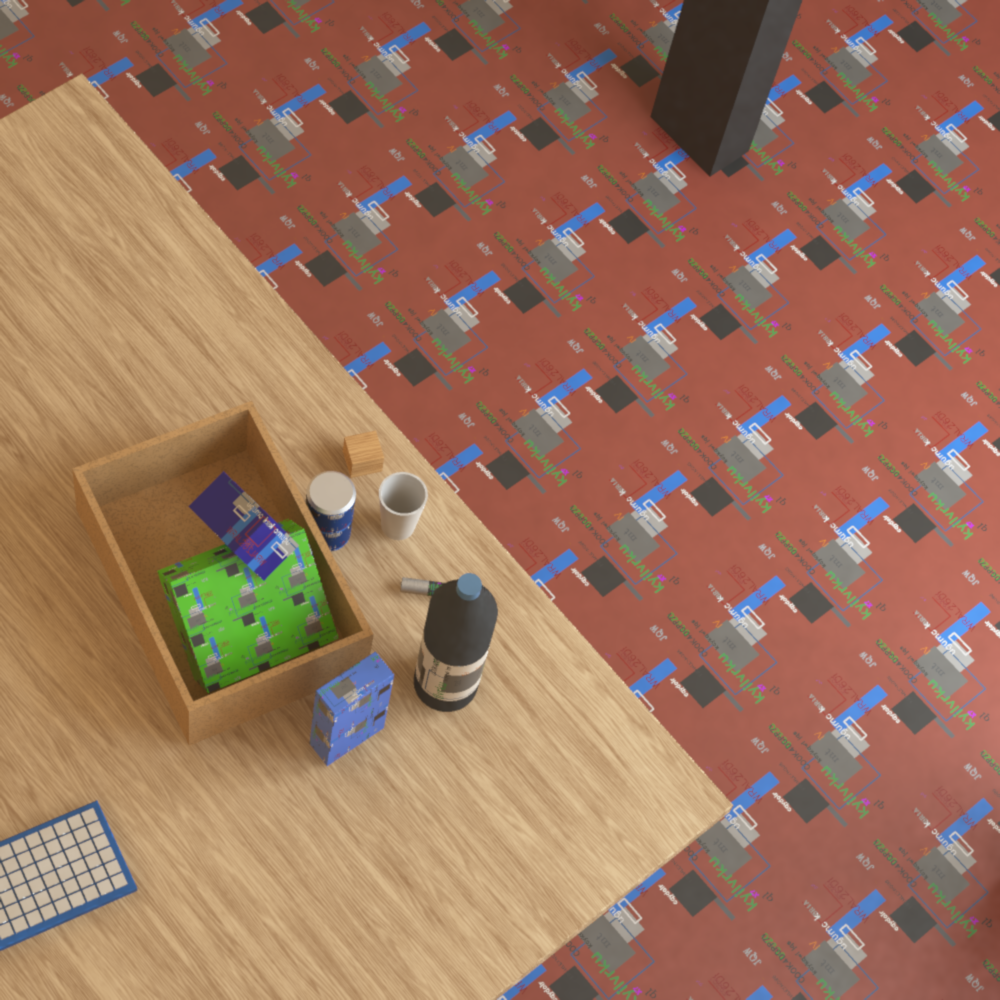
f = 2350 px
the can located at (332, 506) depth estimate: 313cm.
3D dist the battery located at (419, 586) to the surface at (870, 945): 104cm.
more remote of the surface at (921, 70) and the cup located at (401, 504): The surface at (921, 70).
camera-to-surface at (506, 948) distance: 301cm.
